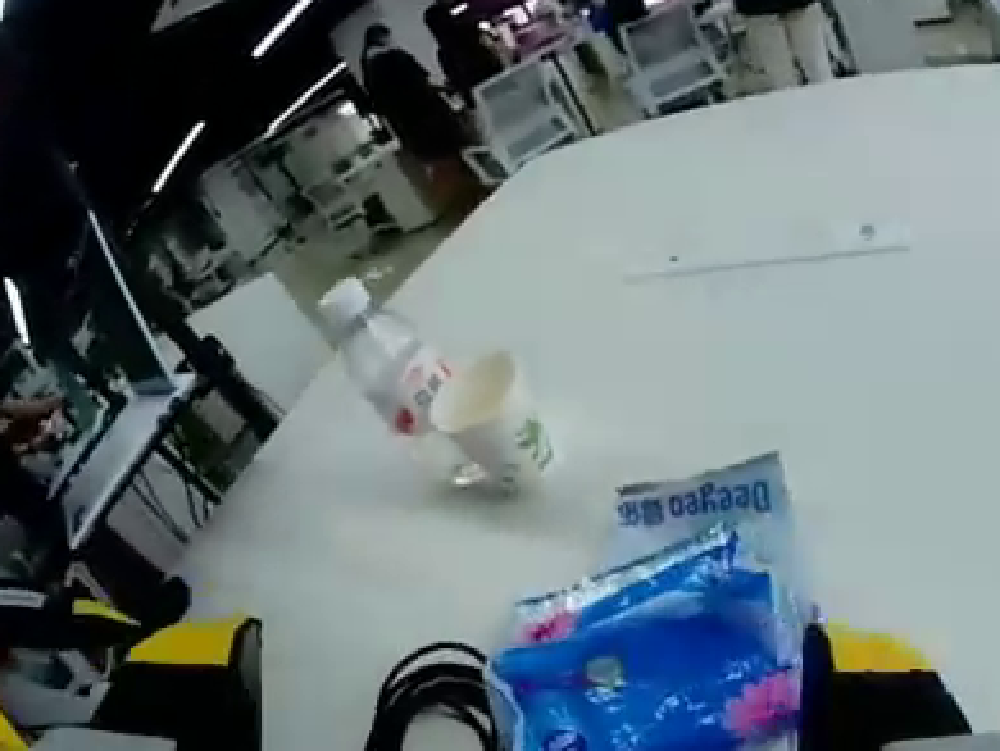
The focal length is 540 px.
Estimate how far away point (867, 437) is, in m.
0.271
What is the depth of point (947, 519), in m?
0.208
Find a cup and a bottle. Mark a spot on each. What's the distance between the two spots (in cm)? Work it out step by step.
Cup: at (485, 413), depth ≈ 33.6 cm
Bottle: at (393, 367), depth ≈ 35.9 cm
Gap in the image plane ≈ 7.1 cm
Depth gap = 35.9 − 33.6 = 2.3 cm
Straight-line distance = √(gap in the image plane² + depth gap²) = √(7.1² + 2.3²) = 7.5 cm
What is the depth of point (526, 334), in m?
0.552
